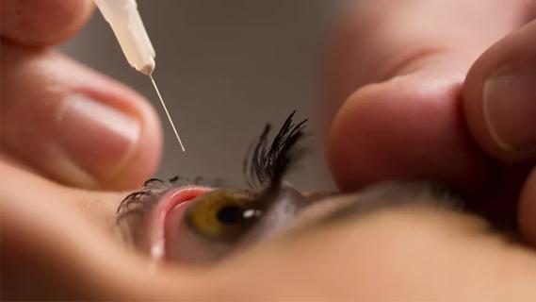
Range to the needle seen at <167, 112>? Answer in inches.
6.4 in
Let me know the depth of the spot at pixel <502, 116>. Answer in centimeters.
13.7 cm
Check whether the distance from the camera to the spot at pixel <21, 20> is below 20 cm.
yep
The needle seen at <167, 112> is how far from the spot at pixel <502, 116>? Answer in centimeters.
4.8 cm
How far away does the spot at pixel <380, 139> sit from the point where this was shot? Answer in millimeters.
141 mm
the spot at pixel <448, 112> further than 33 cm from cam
nope
